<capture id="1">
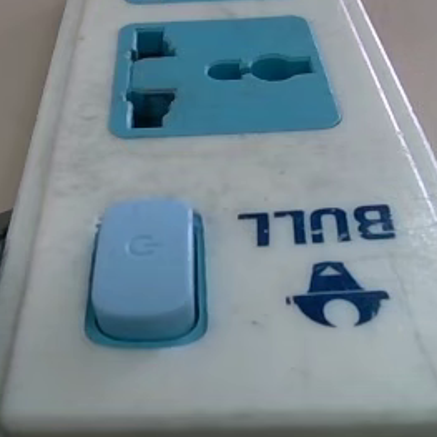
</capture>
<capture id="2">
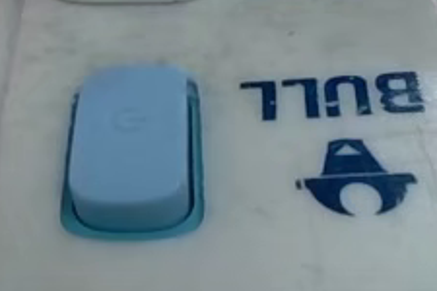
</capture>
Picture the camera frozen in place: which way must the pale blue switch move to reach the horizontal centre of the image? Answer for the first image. right
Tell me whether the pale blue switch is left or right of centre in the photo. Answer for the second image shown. left
